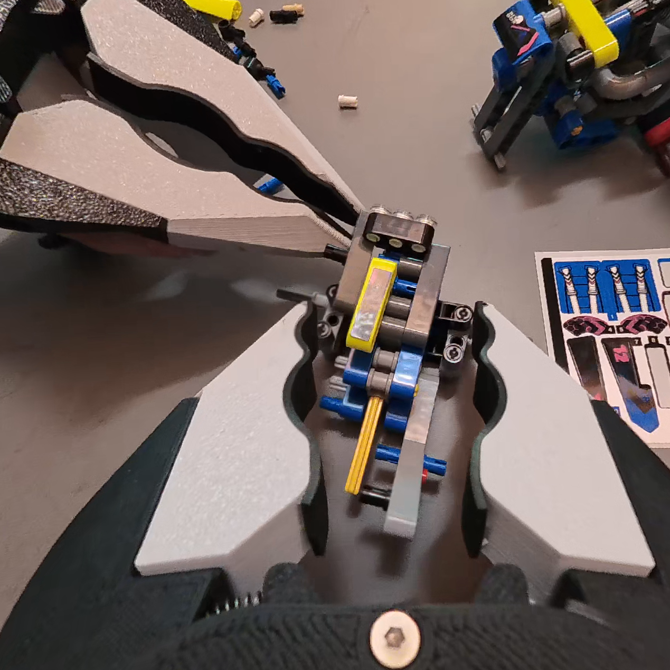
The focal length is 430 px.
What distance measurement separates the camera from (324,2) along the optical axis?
274 millimetres

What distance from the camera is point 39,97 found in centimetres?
14.7

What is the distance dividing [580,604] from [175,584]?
0.184 feet

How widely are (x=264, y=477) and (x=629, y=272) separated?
173 millimetres

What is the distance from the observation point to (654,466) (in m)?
0.07

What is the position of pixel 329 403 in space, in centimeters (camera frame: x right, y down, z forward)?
(0.0, 2.4, 14.9)

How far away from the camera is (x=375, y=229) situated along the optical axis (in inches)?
5.65

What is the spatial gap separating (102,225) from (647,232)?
0.21m

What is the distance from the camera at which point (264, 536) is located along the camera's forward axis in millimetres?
67

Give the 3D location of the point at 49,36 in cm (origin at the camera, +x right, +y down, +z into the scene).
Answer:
(-8.1, -8.7, 14.1)

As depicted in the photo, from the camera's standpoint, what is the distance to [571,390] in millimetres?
87

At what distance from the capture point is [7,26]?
0.13 m

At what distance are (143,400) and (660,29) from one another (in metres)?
0.27

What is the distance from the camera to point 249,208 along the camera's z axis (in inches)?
5.58

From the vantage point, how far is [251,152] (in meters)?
0.15

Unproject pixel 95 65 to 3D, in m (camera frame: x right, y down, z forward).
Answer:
(-0.066, -0.077, 0.135)
